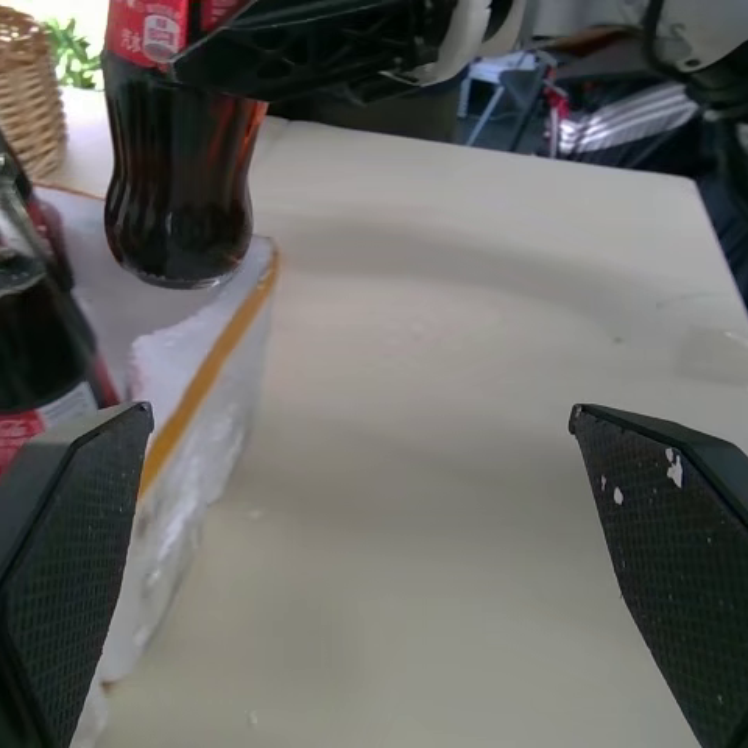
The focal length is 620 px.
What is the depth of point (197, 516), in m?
0.27
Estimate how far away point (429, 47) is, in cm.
17.2
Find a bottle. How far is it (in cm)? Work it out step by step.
Location: (184, 141)
Opposite edges: (114, 144), (254, 144)
Size in the image = 254 - 114 = 140 px
Real size: about 4.8 cm
Distance = focal length * real size / size in the image = 620 * 4.8 / 140 = 21.3 cm
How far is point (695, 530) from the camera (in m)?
0.07
